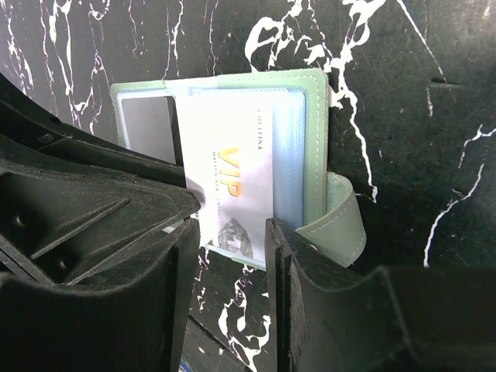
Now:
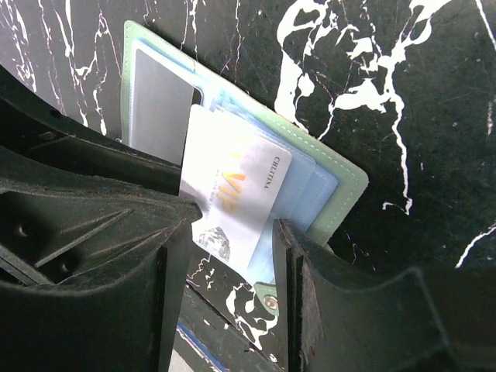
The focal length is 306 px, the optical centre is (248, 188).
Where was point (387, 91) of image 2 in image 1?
[341, 88]
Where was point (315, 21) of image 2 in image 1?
[275, 36]
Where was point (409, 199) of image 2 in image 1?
[374, 187]
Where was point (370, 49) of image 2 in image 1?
[323, 54]
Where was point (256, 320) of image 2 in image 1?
[248, 338]
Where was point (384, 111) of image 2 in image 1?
[341, 107]
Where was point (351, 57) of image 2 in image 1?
[308, 63]
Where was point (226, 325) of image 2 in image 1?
[221, 350]
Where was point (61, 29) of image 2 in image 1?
[62, 70]
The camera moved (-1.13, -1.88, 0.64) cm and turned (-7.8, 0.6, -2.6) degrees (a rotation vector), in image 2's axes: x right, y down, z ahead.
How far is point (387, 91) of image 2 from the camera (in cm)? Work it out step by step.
In image 1: (341, 88)
Lens distortion: small
Corrected for the turn = (341, 88) rotated by (7.8, -0.6, 2.6) degrees = (348, 44)
Parallax in y = 44 - 91 = -47 px
Pixels from centre = 44 - 188 = -144 px
Depth = (focal length * move down - pixels from centre * move ahead) / parallax = (306 * (-1.88) - (-144) * 0.64) / (-47) = (-575.28 - (-92.16)) / (-47) = -483.12 / (-47) = 10.3 cm
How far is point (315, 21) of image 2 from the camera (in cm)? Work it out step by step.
In image 1: (275, 36)
Lens distortion: small
Corrected for the turn = (275, 36) rotated by (7.8, -0.6, 2.6) degrees = (282, -18)
Parallax in y = -18 - 21 = -39 px
Pixels from centre = -18 - 188 = -206 px
Depth = (focal length * move down - pixels from centre * move ahead) / parallax = (306 * (-1.88) - (-206) * 0.64) / (-39) = (-575.28 - (-131.84)) / (-39) = -443.44 / (-39) = 11.4 cm
